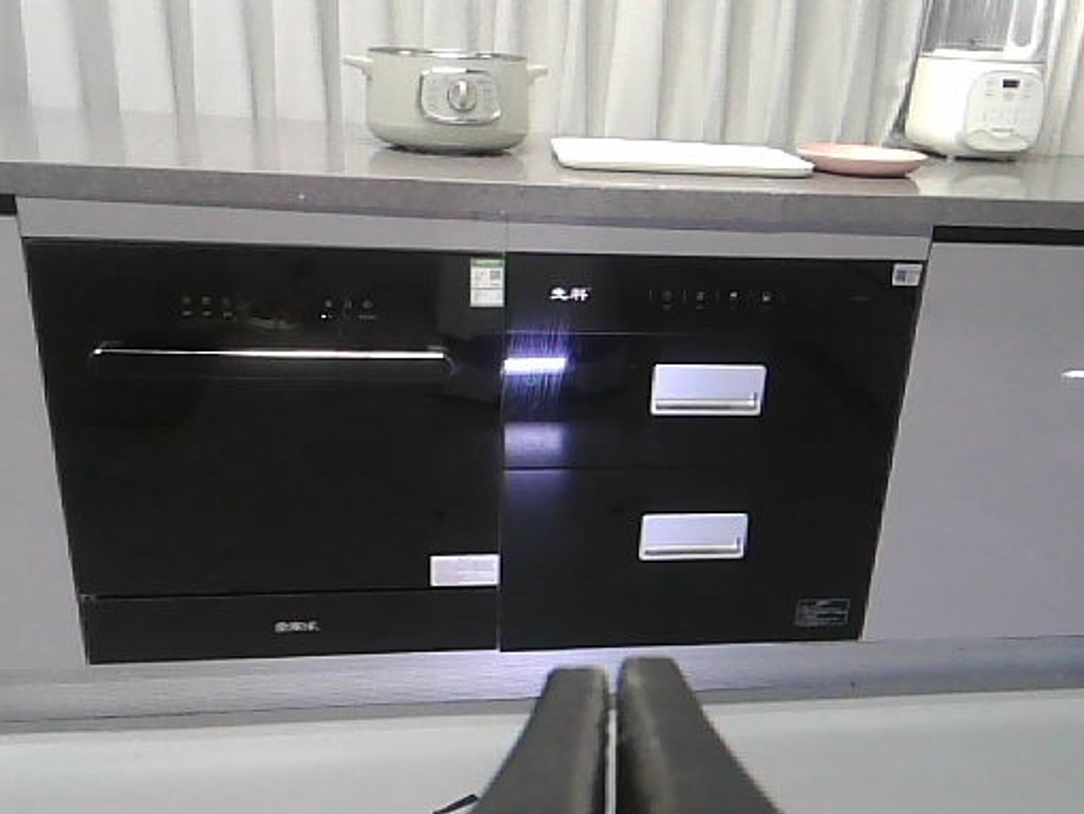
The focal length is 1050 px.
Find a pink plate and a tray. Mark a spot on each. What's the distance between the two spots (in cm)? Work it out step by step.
Pink plate: at (861, 158), depth ~ 155.7 cm
Tray: at (684, 158), depth ~ 163.0 cm
Gap in the image plane ~ 25.6 cm
Depth gap = 163.0 - 155.7 = 7.3 cm
Distance = sqrt(gap in the image plane**2 + depth gap**2) = sqrt(25.6**2 + 7.3**2) = 26.6 cm
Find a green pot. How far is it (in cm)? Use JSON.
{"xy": [446, 96], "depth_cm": 149.0}
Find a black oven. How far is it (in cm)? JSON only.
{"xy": [269, 448], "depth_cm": 143.6}
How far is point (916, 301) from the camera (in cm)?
149.5
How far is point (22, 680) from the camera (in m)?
1.540
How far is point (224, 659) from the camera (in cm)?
157.4
